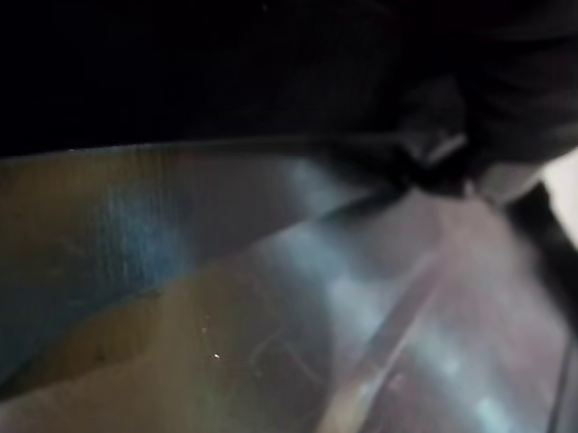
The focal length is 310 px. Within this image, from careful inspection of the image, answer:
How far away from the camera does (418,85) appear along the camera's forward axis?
0.07 metres

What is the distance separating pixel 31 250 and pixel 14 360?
0.01m

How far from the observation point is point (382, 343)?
9.9 centimetres

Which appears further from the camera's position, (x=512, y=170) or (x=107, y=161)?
(x=512, y=170)

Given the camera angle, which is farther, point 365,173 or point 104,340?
point 365,173

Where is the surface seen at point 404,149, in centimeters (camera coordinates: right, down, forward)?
(3.5, -2.0, 9.4)

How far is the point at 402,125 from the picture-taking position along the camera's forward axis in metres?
0.09

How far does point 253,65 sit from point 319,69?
0.02 metres

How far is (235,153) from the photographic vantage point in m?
0.07

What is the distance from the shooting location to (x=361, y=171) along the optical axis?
0.10m

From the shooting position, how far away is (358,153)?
0.314 ft

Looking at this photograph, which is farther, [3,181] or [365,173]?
[365,173]

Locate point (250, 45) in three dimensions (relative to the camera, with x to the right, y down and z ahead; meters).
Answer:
(-0.008, -0.035, 0.065)

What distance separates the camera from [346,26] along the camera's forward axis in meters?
0.07

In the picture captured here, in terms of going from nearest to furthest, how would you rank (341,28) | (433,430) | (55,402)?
1. (55,402)
2. (341,28)
3. (433,430)

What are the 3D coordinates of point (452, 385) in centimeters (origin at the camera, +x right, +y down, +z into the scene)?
(5.8, 5.9, 11.0)

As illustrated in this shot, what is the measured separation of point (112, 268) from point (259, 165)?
1.62 inches

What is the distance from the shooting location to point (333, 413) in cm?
7.9

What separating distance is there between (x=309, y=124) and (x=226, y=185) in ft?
0.09

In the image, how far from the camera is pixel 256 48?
0.07 m

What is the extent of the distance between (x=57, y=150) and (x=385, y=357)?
99mm

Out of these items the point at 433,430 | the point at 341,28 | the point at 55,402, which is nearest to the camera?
the point at 55,402
